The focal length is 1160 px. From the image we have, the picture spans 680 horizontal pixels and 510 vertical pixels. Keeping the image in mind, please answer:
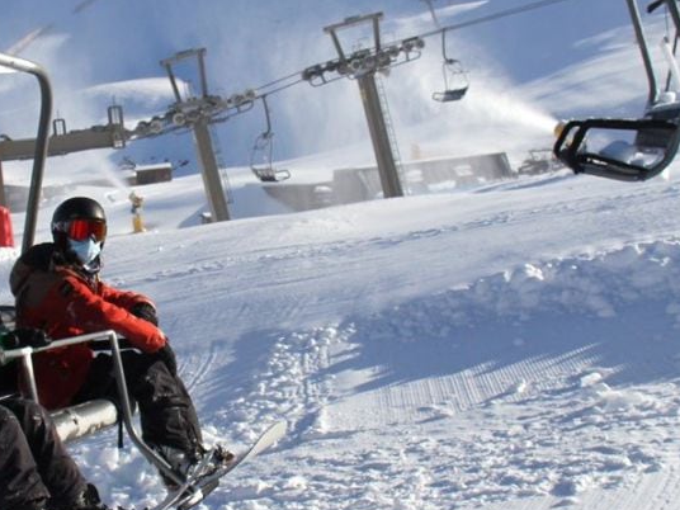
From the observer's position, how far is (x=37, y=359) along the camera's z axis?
4738mm

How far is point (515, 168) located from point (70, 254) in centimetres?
4327

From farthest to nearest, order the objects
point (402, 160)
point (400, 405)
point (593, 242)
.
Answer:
1. point (402, 160)
2. point (593, 242)
3. point (400, 405)

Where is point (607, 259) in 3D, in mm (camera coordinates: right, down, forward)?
(1795, 33, 8036)

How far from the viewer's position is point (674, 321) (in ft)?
23.5

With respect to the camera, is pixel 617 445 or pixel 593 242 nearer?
pixel 617 445

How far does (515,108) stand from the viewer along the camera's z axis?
64030mm

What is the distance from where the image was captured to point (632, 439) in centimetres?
553

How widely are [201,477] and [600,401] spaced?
8.38ft

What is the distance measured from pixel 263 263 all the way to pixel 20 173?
66172mm

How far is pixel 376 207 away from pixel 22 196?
168 feet

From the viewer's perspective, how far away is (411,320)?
8.05 m

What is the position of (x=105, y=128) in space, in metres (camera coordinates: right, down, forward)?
(-4.65, -2.51, 22.74)

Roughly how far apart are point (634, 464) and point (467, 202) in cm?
860

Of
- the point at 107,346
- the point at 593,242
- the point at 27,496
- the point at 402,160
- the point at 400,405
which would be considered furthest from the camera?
the point at 402,160

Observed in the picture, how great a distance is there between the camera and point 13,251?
55.4ft

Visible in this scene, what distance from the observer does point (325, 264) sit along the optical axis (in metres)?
10.2

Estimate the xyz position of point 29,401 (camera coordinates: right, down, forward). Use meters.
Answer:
(-1.10, 0.52, 4.03)

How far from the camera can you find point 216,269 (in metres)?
11.1

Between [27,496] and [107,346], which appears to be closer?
[27,496]

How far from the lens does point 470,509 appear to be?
498 centimetres

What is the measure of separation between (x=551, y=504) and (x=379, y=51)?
1990 centimetres

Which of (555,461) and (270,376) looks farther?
(270,376)
